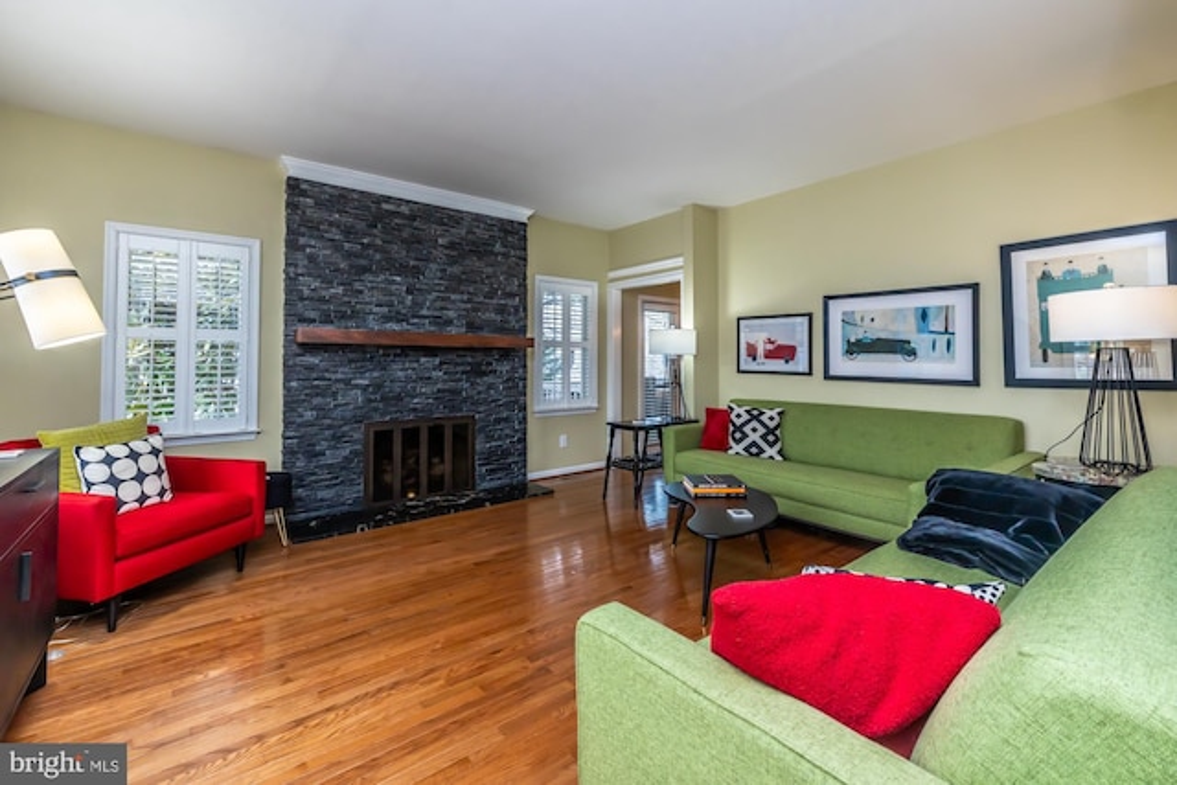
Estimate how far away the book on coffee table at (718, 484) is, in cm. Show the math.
Endpoints: (683, 486), (746, 486)
Real span: about 35.0 cm
Apparent span = 746 - 683 = 63 px
Focal length: about 520 px
Distance from the camera = focal length * real span / apparent span = 520 * 35.0 / 63 = 288.9 cm
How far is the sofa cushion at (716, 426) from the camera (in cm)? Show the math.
Endpoints: (717, 407), (713, 450)
Real span: about 36.3 cm
Apparent span = sqrt((717 - 713)^2 + (450 - 407)^2) = 43 px
Distance from the camera = focal length * real span / apparent span = 520 * 36.3 / 43 = 439.0 cm
